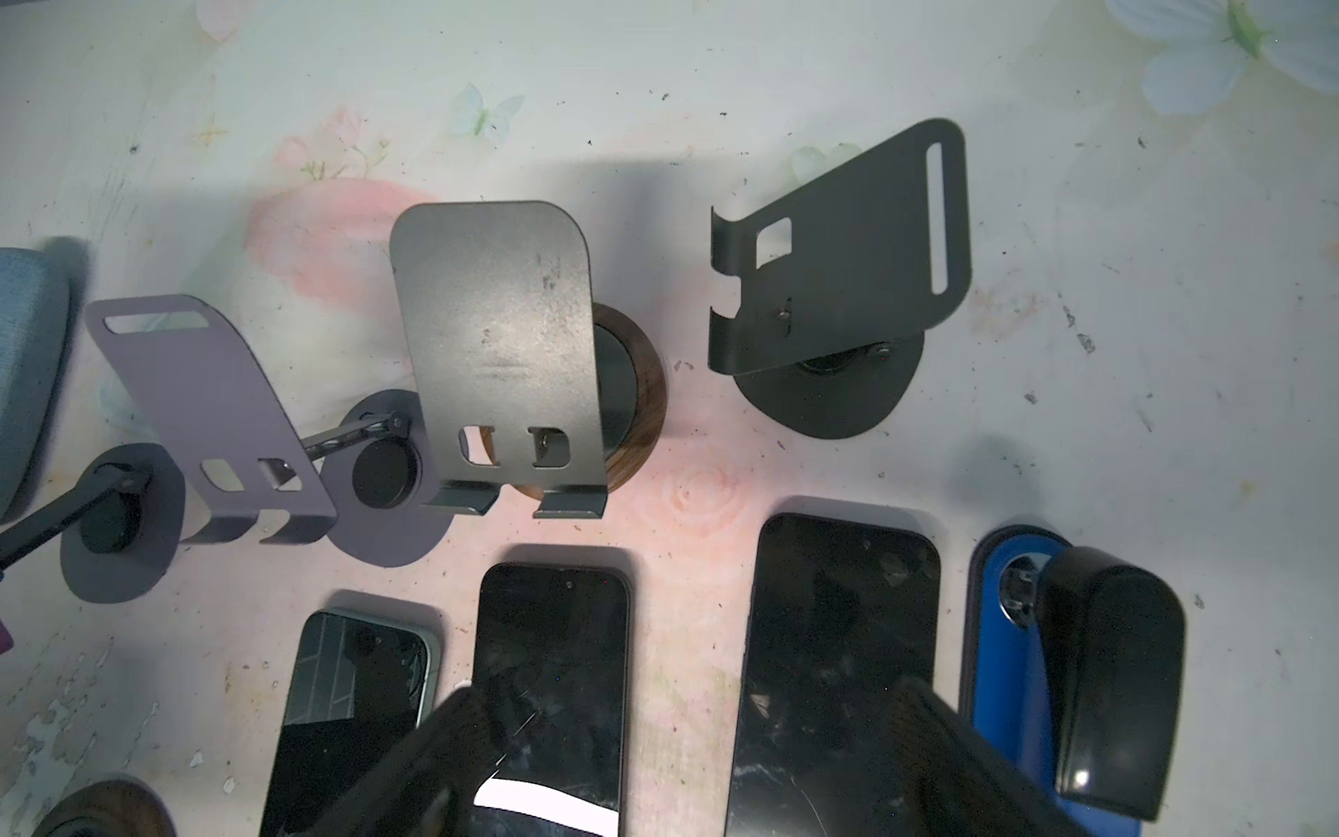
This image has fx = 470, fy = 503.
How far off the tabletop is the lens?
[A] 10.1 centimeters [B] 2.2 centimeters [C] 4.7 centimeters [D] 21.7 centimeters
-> D
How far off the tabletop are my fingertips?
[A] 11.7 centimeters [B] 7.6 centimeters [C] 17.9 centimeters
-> A
